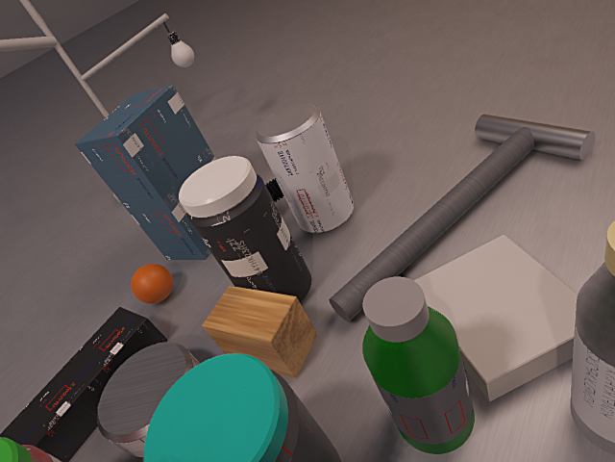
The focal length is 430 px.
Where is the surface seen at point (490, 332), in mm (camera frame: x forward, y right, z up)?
(280, 120, -67)

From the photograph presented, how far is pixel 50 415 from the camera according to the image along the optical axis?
34.7 cm

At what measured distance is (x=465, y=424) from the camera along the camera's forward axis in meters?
0.25

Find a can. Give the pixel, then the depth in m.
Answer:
[306, 166], 0.399 m

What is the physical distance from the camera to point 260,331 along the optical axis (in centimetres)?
31.4

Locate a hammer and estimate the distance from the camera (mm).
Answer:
[463, 197], 387 mm

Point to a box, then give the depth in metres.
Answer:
(152,166), 0.428 metres

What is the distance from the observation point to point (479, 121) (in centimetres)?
46.2

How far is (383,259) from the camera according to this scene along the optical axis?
0.36 metres

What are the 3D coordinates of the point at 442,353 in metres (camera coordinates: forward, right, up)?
(0.210, 0.067, -0.060)

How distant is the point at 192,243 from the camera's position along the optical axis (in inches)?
18.87

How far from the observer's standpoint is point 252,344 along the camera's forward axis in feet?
1.05

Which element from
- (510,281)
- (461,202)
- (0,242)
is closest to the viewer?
(510,281)

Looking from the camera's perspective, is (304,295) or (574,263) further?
(304,295)

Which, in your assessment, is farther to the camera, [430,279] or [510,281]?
[430,279]

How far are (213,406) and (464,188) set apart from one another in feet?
0.95

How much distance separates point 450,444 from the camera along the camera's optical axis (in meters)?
0.25

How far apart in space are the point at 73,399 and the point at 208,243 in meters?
0.17

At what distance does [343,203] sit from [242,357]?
0.790 ft

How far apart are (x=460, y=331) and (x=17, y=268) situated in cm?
65.8

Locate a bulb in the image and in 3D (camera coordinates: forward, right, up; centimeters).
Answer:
[180, 51], at (57.7, -17.2, 24.3)
